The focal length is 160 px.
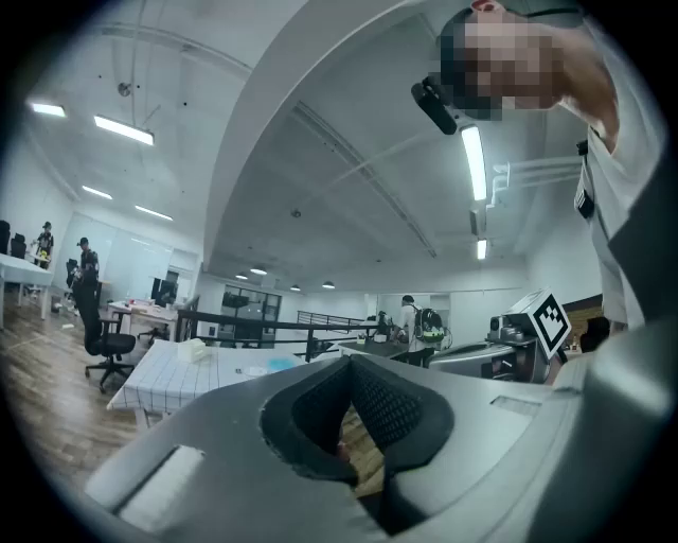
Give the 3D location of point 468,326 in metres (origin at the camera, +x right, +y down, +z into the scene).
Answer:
(4.084, 1.722, 4.258)

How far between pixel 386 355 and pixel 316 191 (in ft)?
10.820

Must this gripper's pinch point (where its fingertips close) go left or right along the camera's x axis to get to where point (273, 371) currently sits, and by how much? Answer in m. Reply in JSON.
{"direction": "left", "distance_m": 0.510}

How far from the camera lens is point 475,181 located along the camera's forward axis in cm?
158.3

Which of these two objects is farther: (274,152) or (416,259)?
(416,259)

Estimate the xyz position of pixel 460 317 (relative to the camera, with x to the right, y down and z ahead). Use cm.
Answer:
(389.3, 147.9, 450.1)

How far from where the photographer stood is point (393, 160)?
2.210m

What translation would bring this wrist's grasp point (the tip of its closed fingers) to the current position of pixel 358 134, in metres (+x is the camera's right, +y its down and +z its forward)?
(0.220, -1.990, 1.713)

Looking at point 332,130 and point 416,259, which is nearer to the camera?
point 332,130

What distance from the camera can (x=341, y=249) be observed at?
5.900m

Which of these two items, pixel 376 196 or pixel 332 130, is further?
pixel 376 196

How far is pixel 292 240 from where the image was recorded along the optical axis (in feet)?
17.936

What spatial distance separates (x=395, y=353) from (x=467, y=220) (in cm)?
346.9

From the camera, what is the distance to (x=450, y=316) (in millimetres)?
4716

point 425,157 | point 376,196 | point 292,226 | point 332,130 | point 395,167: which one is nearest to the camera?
point 332,130

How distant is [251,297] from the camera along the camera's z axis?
23.733 ft

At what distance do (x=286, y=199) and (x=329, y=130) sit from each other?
80.96 inches

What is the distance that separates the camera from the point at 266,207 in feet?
12.299

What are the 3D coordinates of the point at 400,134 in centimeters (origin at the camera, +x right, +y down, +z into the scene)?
(80.5, -190.3, 172.2)

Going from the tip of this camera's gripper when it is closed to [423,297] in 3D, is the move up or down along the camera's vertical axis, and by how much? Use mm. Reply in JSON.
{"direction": "down", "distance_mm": 883}

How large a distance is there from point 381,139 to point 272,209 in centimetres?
310.4

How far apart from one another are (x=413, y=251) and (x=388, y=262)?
136.8 cm

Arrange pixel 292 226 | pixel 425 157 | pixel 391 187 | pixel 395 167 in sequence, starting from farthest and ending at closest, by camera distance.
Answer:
1. pixel 292 226
2. pixel 391 187
3. pixel 395 167
4. pixel 425 157

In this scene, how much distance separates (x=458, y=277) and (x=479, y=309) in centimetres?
127.1

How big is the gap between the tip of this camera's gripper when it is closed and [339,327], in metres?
2.818

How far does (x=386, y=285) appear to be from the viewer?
6537mm

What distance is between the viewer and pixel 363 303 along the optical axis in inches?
277.65
